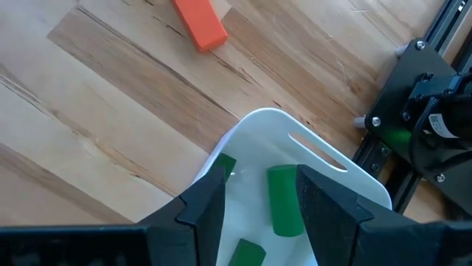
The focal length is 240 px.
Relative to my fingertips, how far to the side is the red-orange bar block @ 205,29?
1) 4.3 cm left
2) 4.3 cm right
1
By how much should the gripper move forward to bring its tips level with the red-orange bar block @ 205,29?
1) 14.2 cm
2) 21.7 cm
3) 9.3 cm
1
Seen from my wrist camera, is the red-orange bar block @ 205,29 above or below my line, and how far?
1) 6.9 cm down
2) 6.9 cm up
2
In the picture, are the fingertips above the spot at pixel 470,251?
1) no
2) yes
2
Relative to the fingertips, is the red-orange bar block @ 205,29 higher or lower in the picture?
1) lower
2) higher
2
